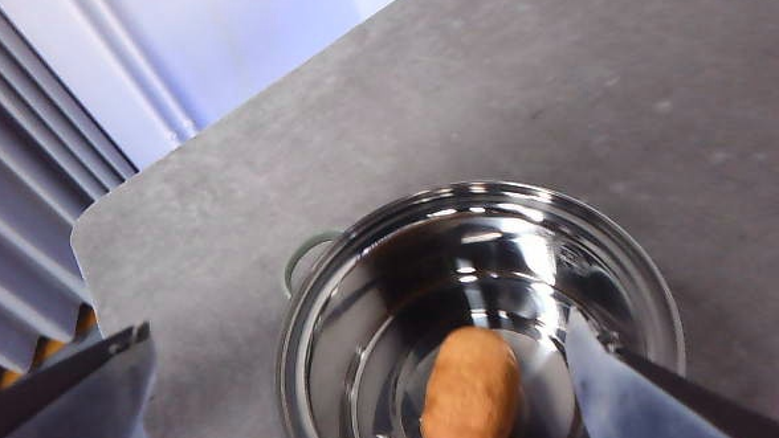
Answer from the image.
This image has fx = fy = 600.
Need to know: does aligning with the orange-brown potato at (x=470, y=400) require a leftward move of the jaws?
A. No
B. Yes
Answer: A
Please estimate how far the orange-brown potato at (x=470, y=400) lies ahead of the gripper tips along its pointing axis.
A. 18.1 cm
B. 34.8 cm
Answer: A
